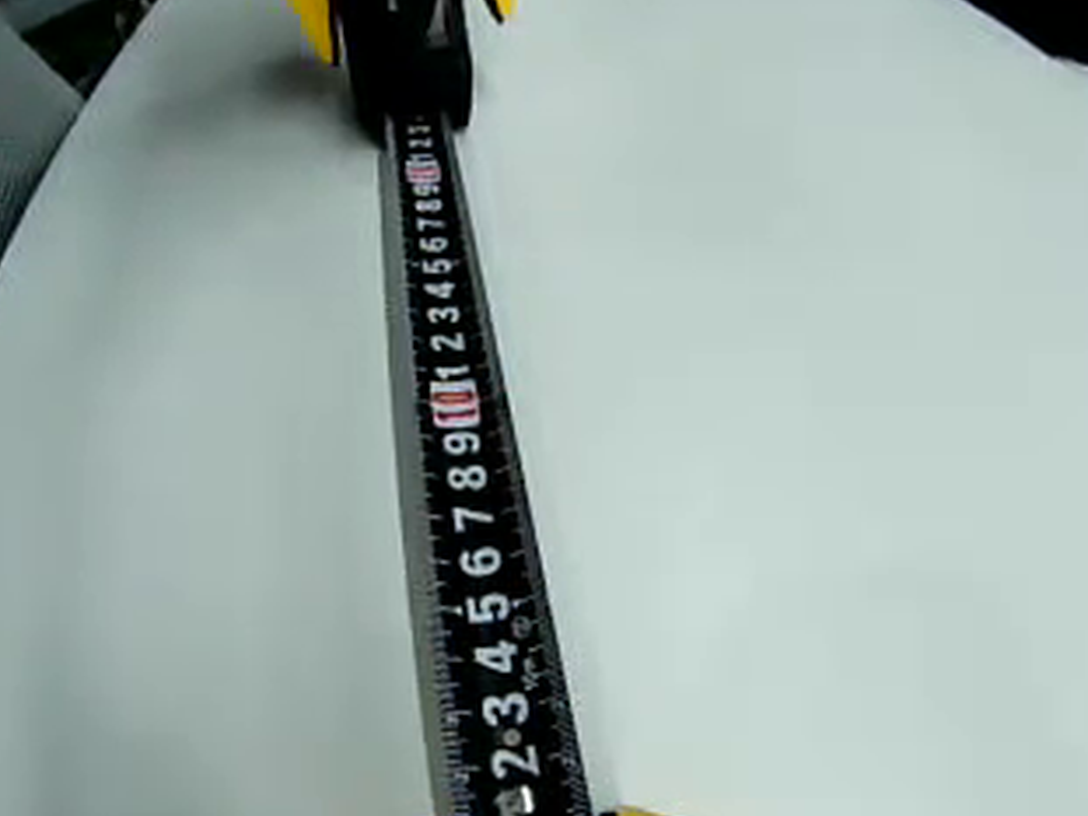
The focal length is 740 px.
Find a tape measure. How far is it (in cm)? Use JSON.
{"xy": [519, 810], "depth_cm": 11.5}
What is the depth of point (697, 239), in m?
0.212
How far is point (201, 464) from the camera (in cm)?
17.4
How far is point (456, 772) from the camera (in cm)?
12.0
